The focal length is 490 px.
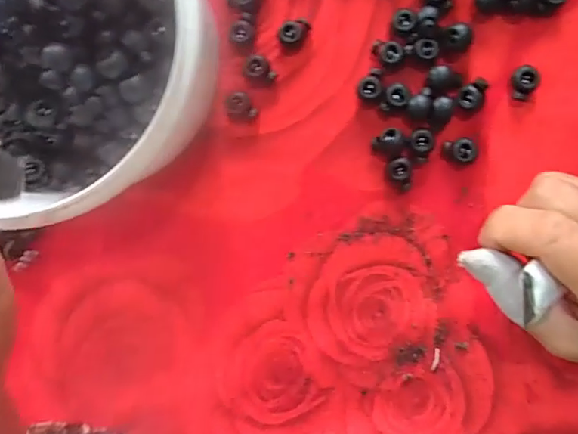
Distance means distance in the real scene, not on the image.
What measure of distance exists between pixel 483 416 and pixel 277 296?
129 millimetres

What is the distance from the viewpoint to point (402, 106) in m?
0.26

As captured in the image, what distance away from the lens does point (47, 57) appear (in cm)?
24.0

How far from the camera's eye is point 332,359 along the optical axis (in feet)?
0.95

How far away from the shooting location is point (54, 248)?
1.010ft

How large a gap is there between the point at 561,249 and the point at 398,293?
0.381 feet

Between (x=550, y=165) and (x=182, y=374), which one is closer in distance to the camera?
(x=550, y=165)

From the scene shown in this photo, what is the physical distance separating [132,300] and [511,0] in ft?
0.89

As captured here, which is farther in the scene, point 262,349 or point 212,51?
point 262,349

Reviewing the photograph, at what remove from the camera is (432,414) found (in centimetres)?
27.6

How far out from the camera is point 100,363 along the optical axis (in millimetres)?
315

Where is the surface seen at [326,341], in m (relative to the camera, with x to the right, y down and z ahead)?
(0.024, 0.069, 0.289)

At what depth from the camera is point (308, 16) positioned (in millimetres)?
268

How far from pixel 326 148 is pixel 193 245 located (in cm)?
9.4

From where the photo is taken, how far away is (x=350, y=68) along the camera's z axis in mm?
267

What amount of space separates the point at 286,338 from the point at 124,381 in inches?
3.82

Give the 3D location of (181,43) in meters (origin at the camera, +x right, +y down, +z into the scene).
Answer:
(-0.044, -0.073, 0.205)

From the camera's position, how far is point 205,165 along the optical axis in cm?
28.7

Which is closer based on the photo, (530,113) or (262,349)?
(530,113)

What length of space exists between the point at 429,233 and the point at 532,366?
9.0 centimetres

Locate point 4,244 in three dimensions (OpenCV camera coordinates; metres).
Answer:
(-0.153, 0.012, 0.303)
